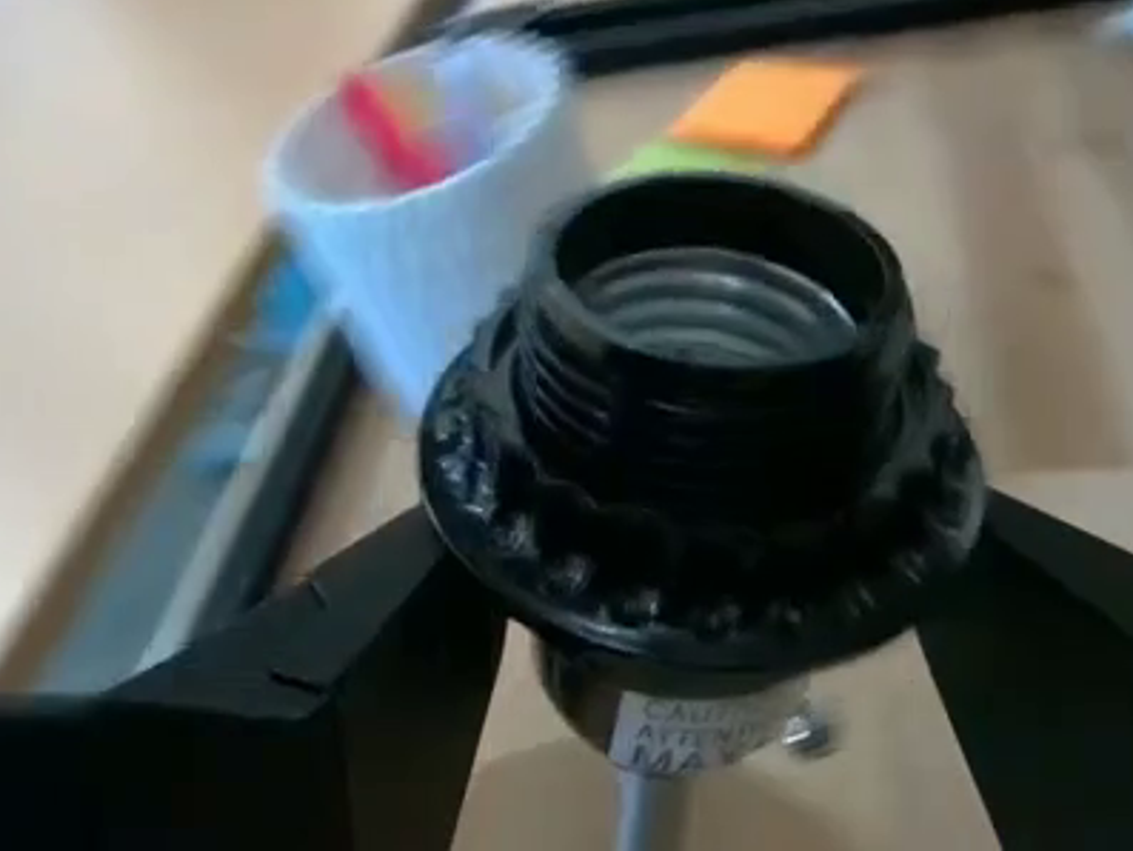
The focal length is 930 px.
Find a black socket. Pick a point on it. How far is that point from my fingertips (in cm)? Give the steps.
Where the fingertips would meet: at (719, 506), depth: about 11.0 cm
Black socket: at (700, 469), depth: about 6.8 cm
Ahead = object depth - fingertip depth = 6.8 - 11.0 = -4.2 cm
Right of the fingertips: about -0.5 cm
Down from the fingertips: about -1.0 cm
Distance = sqrt(ahead^2 + right^2 + down^2) = sqrt((-4.2)^2 + (-0.5)^2 + (-1.0)^2) = 4.3 cm
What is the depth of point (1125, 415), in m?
0.32
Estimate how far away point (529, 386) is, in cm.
7.5
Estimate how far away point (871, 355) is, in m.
0.07
